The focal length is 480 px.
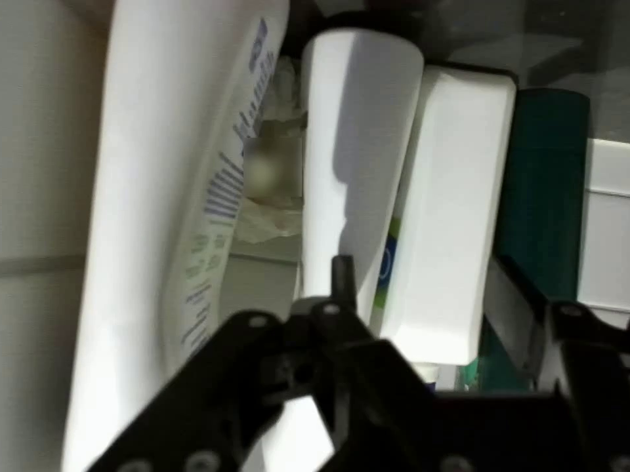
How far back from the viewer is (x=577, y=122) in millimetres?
224

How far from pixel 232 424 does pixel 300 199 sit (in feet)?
0.546

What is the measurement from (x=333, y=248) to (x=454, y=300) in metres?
0.072

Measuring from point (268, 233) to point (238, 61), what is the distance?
0.385 ft

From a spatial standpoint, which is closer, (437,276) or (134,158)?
(134,158)

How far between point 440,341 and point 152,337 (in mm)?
133

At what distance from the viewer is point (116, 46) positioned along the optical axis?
12.8cm

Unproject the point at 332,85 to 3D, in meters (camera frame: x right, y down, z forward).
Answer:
(0.006, -0.054, 0.173)

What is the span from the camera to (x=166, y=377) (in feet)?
0.434

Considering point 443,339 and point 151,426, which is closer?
point 151,426

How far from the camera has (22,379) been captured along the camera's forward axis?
13.7 centimetres

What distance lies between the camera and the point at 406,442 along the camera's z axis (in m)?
0.072

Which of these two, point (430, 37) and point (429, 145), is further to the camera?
point (429, 145)

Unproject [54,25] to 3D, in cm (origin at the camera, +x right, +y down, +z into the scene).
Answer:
(-6.8, -5.5, 13.0)

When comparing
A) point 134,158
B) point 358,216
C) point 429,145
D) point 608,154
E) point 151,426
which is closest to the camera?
point 151,426

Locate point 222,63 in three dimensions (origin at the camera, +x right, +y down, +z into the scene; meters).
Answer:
(-0.026, -0.049, 0.138)

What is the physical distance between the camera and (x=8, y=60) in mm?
117

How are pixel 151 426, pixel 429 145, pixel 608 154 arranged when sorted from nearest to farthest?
pixel 151 426, pixel 429 145, pixel 608 154

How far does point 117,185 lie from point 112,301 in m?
0.028

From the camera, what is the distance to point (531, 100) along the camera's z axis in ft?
0.734

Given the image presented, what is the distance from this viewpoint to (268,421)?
0.117 metres

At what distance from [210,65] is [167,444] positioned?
9.8 cm

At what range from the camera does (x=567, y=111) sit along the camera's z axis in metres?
0.223
